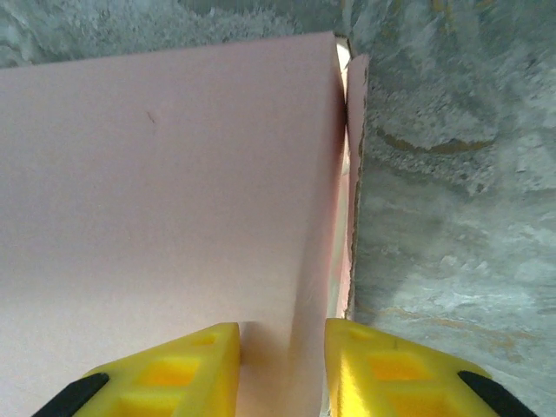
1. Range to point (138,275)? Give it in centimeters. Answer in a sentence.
From the lens, point (138,275) is about 12.0 cm away.
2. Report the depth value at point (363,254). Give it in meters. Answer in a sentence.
From the lens, point (363,254) is about 0.147 m away.
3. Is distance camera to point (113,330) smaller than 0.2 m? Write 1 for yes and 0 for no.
1
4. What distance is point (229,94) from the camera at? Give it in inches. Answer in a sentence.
In camera coordinates, point (229,94) has a depth of 4.5 in.
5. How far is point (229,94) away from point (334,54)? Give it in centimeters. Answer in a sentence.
distance from point (229,94) to point (334,54) is roughly 3.7 cm
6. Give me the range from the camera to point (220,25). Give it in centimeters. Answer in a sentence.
The distance from the camera to point (220,25) is 14.7 cm.
